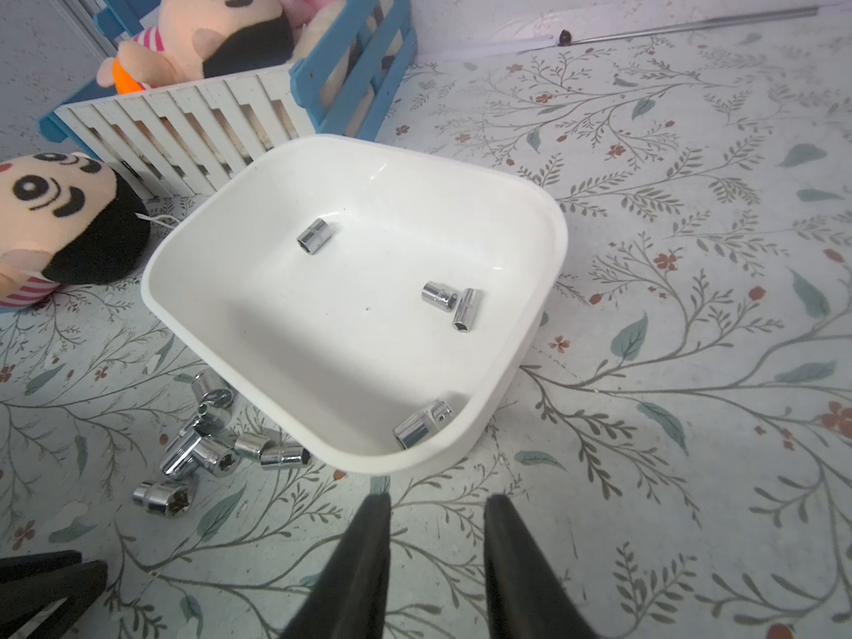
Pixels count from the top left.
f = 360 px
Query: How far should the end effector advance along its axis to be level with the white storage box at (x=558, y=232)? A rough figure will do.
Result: ~0.11 metres.
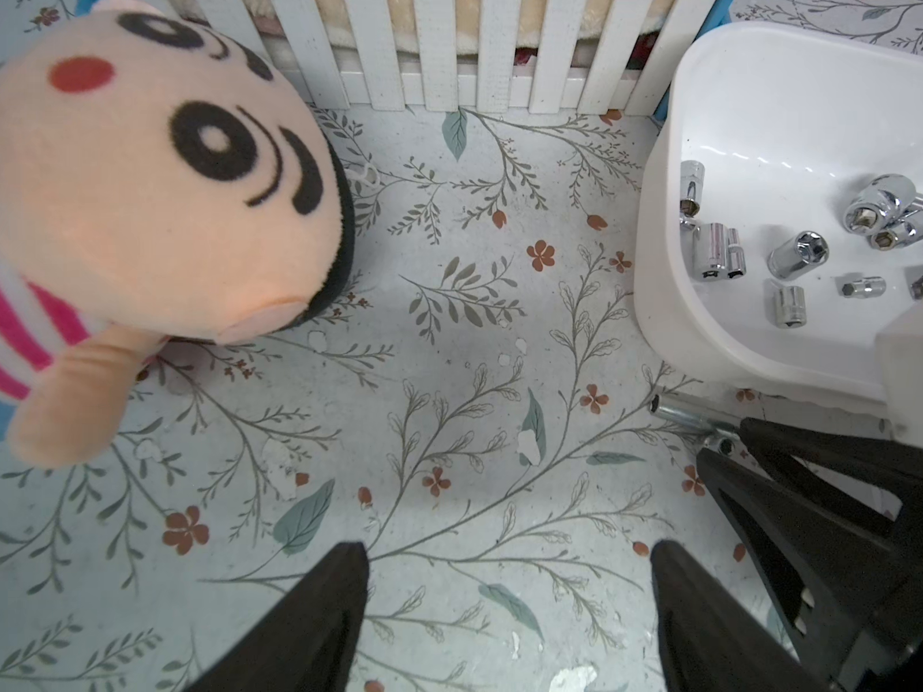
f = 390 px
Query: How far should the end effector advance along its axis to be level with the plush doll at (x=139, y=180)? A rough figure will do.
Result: ~0.05 metres.
